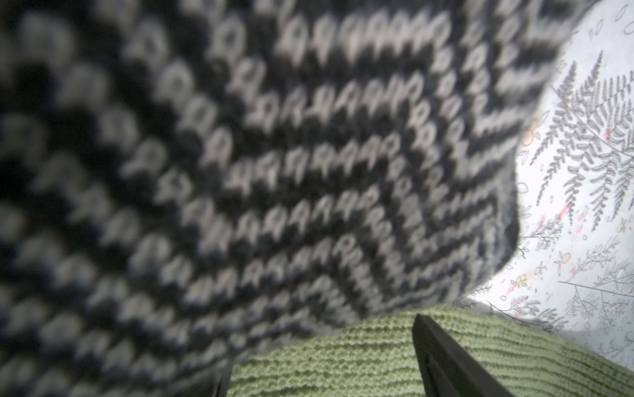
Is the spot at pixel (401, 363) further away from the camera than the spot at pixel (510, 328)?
no
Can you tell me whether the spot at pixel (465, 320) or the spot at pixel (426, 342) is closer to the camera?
the spot at pixel (426, 342)
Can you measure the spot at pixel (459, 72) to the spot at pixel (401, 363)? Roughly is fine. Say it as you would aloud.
fifteen centimetres
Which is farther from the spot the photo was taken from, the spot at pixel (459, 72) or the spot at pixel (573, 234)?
the spot at pixel (573, 234)
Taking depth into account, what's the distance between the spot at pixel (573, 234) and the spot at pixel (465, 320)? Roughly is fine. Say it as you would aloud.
nine centimetres
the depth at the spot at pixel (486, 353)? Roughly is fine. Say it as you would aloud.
sixteen centimetres
